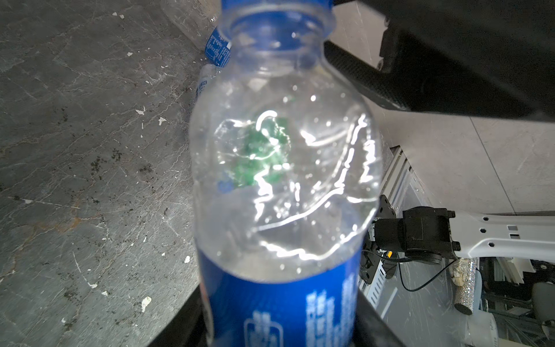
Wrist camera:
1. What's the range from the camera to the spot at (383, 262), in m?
Close to 0.431 m.
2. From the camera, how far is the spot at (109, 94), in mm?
I'd say 232 mm.
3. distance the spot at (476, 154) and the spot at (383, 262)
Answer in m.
My estimate is 0.378 m.
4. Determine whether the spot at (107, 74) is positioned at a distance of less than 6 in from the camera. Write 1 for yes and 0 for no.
0
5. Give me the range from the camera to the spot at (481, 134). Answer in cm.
I'd say 48.6 cm.
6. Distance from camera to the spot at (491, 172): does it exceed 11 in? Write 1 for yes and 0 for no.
1
